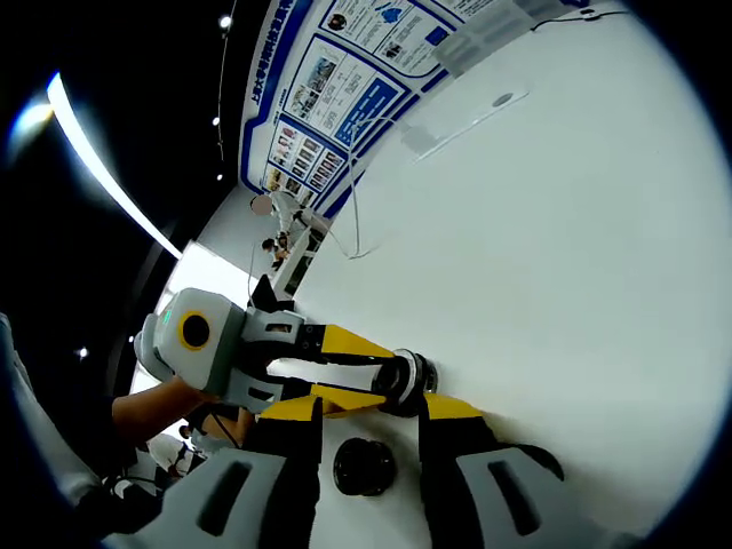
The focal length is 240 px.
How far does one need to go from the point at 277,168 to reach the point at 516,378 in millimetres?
3756

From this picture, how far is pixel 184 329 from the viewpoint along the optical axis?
0.401 feet

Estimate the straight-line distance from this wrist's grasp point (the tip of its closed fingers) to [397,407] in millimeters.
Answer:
14

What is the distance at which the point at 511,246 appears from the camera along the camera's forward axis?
13.3 centimetres

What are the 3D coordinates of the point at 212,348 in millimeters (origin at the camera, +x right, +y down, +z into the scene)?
(-102, 41, 128)

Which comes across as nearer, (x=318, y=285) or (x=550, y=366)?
(x=550, y=366)

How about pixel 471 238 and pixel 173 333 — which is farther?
pixel 471 238

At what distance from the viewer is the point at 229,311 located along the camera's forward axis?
144 mm

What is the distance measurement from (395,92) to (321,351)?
7.394 feet

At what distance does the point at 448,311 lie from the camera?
15.5 centimetres

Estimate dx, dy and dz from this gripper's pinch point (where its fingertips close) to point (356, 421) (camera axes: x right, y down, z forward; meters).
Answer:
(-0.015, 0.047, 0.044)

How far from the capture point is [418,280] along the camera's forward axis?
8.14 inches

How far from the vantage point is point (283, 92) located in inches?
72.24

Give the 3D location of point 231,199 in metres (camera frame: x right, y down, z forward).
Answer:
(-2.563, -1.552, 3.748)

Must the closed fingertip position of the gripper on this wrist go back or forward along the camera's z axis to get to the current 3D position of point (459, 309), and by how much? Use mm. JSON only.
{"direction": "forward", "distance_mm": 22}

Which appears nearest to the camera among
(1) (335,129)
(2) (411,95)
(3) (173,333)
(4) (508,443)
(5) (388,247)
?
(4) (508,443)

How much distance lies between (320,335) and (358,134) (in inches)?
101.94

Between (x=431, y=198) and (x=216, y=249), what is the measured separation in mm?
4387

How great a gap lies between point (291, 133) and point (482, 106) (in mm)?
2834

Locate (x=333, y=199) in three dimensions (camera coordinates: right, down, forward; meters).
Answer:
(-0.547, -1.234, 3.378)

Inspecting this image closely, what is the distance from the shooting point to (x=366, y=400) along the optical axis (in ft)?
0.420

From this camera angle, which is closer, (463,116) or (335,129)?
(463,116)

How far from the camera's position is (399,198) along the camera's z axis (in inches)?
14.57

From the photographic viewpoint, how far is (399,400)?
124mm

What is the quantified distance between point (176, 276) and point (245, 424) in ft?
13.335

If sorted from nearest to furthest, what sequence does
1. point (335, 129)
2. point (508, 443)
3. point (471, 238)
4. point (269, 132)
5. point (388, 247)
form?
point (508, 443) < point (471, 238) < point (388, 247) < point (335, 129) < point (269, 132)

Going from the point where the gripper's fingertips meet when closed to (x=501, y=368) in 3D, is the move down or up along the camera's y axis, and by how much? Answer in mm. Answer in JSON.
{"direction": "up", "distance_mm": 20}
